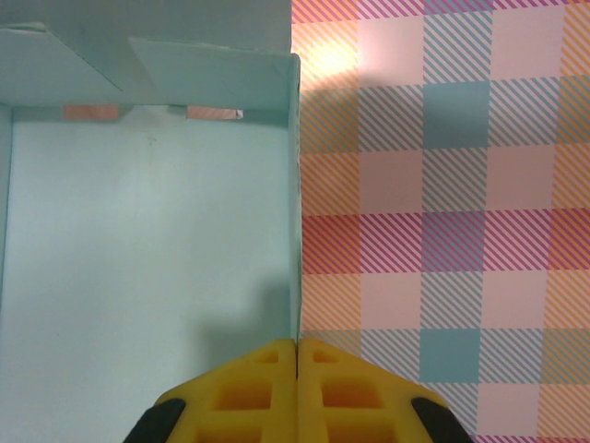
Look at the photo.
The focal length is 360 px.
Prompt: Less than 100 mm from the camera: is that where the paper box at pixel (147,231) is?
[A] Yes
[B] No
Response: [B] No

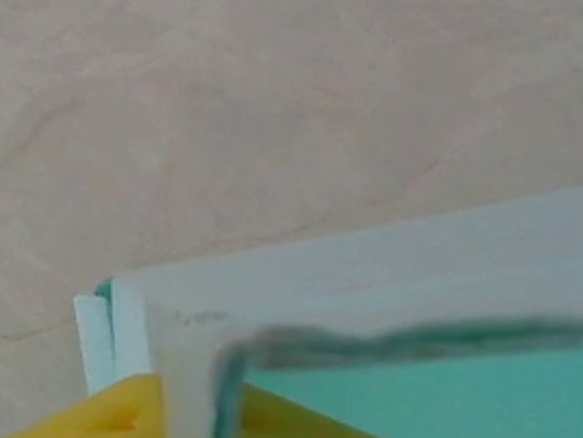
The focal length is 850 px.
Prompt: Less than 600 mm from the camera: is that where the spot at pixel (263,74) is?
[A] Yes
[B] No
Response: [A] Yes

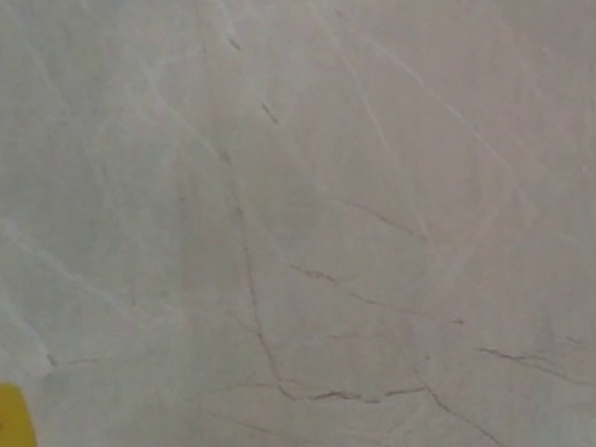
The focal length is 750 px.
Prompt: Less than 200 mm from the camera: is that where the spot at pixel (157,180) is?
[A] No
[B] Yes
Response: [B] Yes

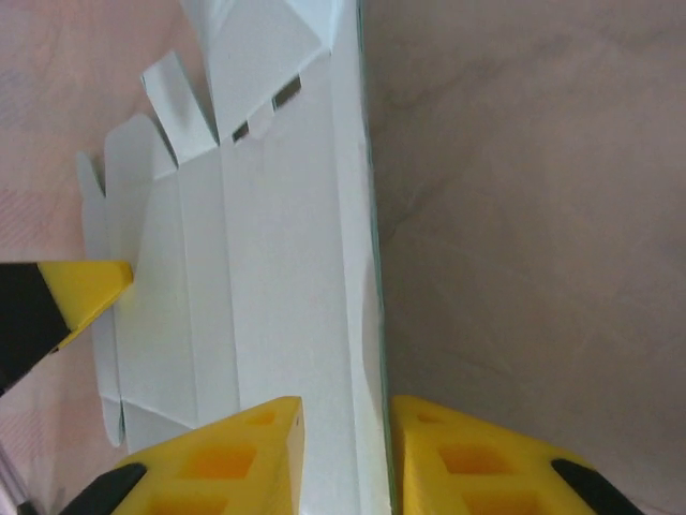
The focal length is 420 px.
Prompt: Less than 100 mm from the camera: is that where the spot at pixel (297,474) is?
[A] No
[B] Yes
Response: [B] Yes

